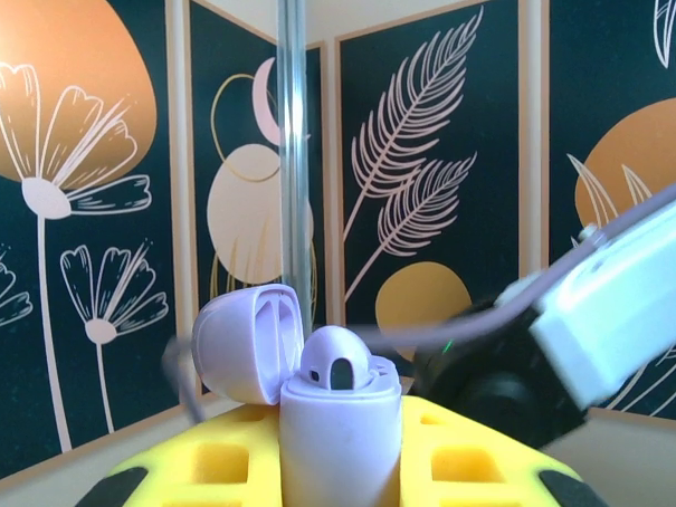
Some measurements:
Q1. What depth does the camera see pixel x=365, y=477 at, in mm? Tell me briefly.
A1. Roughly 65 millimetres from the viewpoint.

Q2. Estimate the distance from the camera to the open lid seen at x=244, y=346. I need it in mm. Tell me briefly.
A2. 74 millimetres or so.

Q3. distance camera pixel x=456, y=431
I need it in mm. Tell me briefly.
A3. Looks like 75 millimetres.

Q4. Which one is less deep in the scene, pixel x=151, y=171 or pixel x=438, y=49? Answer in a sentence.
A4. I'd say pixel x=151, y=171.

Q5. Pixel x=136, y=208: less than 400 millimetres from camera? (yes/no)
A5. No.

Q6. Camera distance of pixel x=74, y=334, in mm? Tell me briefly.
A6. Close to 522 millimetres.

